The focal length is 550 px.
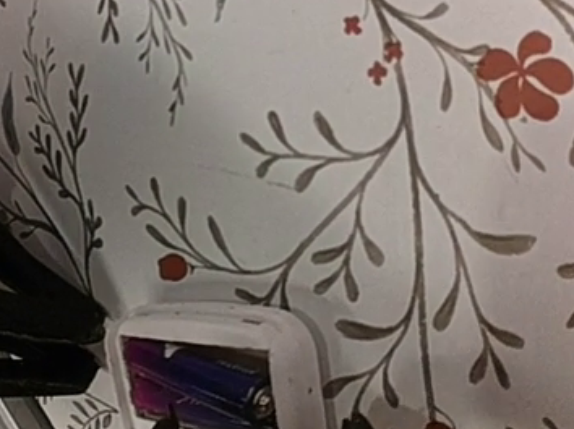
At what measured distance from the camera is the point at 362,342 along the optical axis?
0.107 m

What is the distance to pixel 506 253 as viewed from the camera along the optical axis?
8.9cm

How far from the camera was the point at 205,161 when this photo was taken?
4.90 inches

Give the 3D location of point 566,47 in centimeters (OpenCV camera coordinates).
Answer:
(4.5, -2.6, 7.9)

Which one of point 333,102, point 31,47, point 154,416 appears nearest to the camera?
point 333,102

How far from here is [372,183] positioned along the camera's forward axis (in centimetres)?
10.2

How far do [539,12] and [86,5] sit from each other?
0.395ft

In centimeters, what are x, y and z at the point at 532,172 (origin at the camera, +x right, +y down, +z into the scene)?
(4.0, -0.6, 8.5)

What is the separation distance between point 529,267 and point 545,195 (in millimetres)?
13

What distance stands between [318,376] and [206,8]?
0.084 m

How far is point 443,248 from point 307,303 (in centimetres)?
3.2

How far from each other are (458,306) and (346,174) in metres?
0.032

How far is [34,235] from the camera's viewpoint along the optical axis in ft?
0.562

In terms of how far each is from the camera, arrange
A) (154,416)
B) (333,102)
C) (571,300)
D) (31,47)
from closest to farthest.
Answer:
1. (571,300)
2. (333,102)
3. (154,416)
4. (31,47)

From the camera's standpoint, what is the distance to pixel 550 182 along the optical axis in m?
0.084

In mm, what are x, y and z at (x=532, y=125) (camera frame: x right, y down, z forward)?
(40, -14, 84)

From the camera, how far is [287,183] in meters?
0.112

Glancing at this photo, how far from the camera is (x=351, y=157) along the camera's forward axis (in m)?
0.104

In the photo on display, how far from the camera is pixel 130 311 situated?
0.147 meters

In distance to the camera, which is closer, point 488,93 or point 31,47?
point 488,93

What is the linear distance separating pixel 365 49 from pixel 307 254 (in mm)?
42

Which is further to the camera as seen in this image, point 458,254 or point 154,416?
point 154,416

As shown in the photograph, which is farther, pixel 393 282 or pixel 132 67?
pixel 132 67
